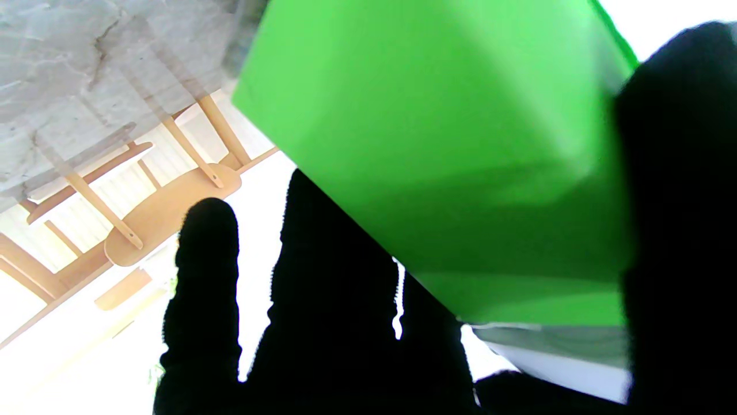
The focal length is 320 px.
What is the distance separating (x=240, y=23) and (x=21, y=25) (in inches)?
7.04

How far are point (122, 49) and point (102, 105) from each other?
0.261 feet

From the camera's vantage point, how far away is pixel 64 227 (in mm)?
364

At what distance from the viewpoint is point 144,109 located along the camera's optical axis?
32.7 cm

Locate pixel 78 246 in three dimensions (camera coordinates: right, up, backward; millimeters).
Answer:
(-333, -44, -366)

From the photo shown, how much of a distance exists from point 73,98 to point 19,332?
0.298 m

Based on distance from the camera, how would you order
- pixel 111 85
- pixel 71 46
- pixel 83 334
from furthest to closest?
pixel 83 334 > pixel 111 85 > pixel 71 46

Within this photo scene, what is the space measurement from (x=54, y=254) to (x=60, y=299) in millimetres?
52

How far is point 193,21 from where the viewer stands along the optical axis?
22.9 centimetres

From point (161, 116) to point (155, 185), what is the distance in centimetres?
8.6

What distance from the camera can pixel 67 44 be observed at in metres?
0.165

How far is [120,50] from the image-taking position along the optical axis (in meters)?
0.203

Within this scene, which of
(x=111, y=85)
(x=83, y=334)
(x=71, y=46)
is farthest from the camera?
(x=83, y=334)

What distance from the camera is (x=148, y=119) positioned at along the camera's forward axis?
36.0 centimetres

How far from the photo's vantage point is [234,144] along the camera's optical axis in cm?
42.9

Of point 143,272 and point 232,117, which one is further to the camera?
point 232,117

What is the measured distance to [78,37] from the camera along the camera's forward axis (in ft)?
0.544

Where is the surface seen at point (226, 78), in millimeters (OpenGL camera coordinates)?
(-175, 172, -409)

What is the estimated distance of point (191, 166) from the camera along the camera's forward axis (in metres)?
0.413

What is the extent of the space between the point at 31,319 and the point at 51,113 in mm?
271

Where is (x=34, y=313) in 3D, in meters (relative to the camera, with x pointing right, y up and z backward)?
(-0.363, -0.116, -0.343)

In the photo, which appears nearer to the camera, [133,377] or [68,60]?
[68,60]

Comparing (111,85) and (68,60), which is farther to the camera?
(111,85)
